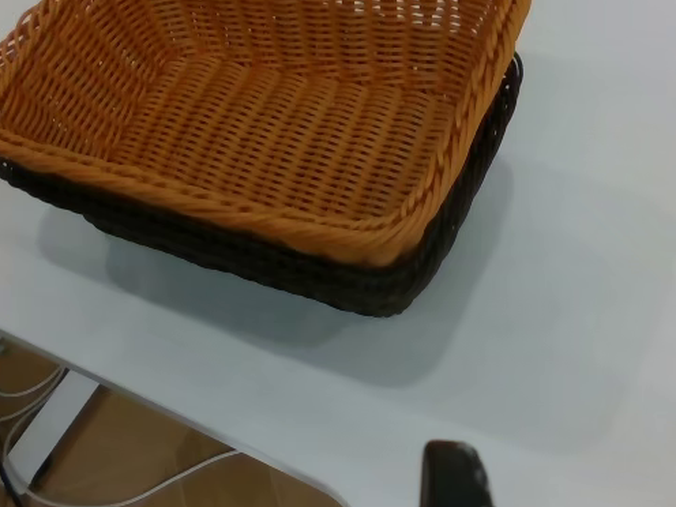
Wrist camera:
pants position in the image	no pants visible
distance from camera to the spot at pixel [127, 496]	131.9 cm
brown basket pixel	[265, 102]
